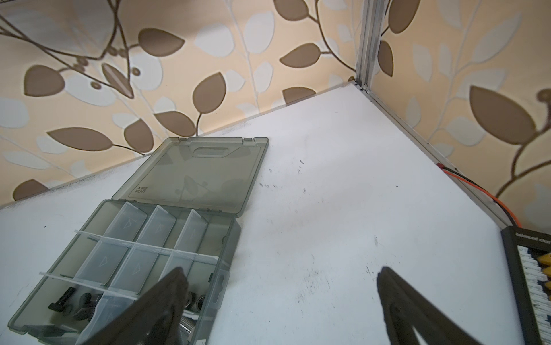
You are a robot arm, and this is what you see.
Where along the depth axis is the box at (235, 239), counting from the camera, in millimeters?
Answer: 327 millimeters
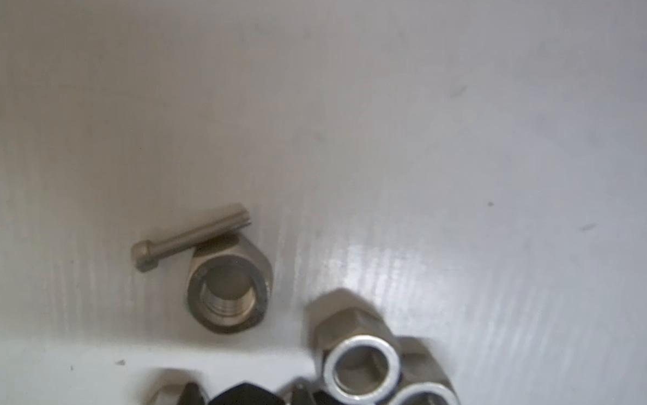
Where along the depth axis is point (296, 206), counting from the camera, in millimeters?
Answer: 107 millimeters
